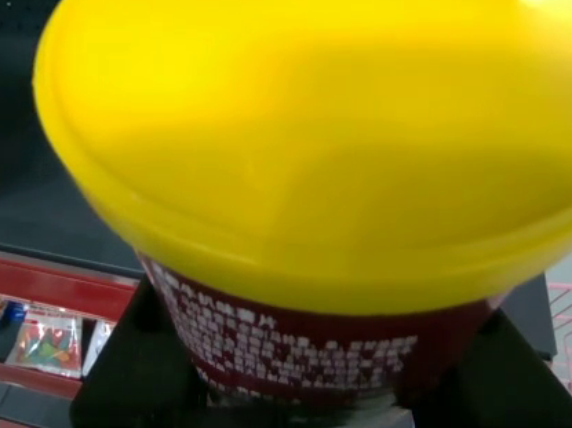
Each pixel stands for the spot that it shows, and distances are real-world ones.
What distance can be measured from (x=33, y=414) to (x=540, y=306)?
3.653 feet

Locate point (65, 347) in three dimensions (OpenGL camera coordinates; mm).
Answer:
(-349, -212, -692)

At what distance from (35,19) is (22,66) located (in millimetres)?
64

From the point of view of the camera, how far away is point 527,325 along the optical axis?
314 mm

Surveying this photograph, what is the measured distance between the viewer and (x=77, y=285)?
335mm

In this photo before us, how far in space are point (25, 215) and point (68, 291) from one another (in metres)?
0.081

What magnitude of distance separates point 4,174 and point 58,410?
84.4 centimetres

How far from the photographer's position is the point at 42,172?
394mm

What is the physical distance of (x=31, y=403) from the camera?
3.382 feet

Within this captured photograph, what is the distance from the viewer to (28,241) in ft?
1.140

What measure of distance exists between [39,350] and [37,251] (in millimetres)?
444

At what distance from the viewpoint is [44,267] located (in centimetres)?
33.6

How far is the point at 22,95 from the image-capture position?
460mm

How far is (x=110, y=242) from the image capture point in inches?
13.67

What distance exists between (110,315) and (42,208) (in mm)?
112

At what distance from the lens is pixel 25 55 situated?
0.506 meters

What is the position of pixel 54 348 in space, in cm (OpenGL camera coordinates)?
(-36.7, -21.4, -69.2)

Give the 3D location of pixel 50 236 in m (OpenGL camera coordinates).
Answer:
(-0.189, -0.018, -0.351)
